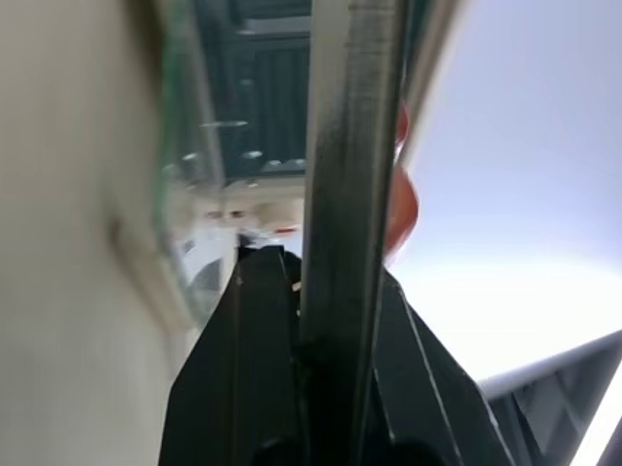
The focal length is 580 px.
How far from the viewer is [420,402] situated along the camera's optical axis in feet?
0.20

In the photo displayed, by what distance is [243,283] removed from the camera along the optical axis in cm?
7.8

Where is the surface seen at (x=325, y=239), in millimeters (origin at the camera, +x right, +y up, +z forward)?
(1, -1, 60)

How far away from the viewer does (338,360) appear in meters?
0.06

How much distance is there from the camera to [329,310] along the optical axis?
61mm

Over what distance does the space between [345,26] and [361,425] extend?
0.04 metres

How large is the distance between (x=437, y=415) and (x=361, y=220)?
0.072ft

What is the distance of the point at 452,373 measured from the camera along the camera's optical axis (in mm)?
67

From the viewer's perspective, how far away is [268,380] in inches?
2.44

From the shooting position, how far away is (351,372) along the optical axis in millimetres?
61

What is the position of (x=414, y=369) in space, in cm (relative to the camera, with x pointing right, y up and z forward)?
(1.1, -1.5, 6.6)

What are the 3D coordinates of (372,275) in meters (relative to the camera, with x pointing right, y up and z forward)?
(0.006, -0.004, 0.059)

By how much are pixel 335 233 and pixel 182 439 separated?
0.086 ft

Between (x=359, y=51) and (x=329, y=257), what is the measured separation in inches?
0.82

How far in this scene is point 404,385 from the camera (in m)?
0.06

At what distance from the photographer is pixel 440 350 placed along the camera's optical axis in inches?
2.76
